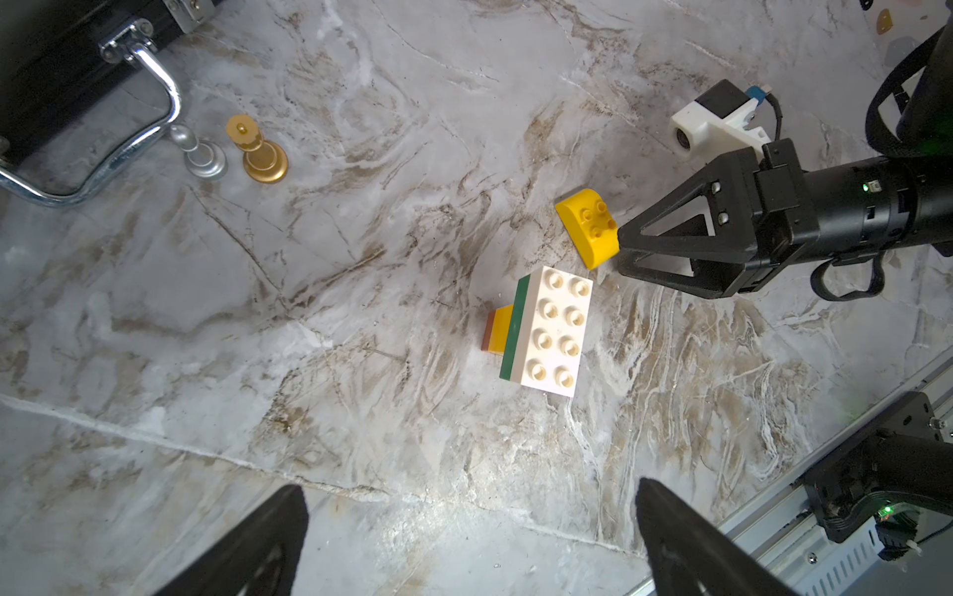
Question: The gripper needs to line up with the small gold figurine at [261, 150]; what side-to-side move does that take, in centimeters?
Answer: Left: 14.0 cm

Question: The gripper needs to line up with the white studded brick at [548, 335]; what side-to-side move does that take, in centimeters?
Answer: Right: 4.3 cm

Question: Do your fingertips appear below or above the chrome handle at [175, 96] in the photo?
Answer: Below

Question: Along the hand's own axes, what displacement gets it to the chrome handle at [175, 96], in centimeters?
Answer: Left: 20.0 cm, up: 10.7 cm, forward: 20.1 cm

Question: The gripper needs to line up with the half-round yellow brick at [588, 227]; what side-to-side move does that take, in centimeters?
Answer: Right: 10.1 cm

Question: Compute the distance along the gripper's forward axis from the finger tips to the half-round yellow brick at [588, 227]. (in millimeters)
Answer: 223 mm

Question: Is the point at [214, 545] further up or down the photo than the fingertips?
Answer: Down

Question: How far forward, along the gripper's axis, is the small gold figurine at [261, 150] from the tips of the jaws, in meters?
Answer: 0.183 m

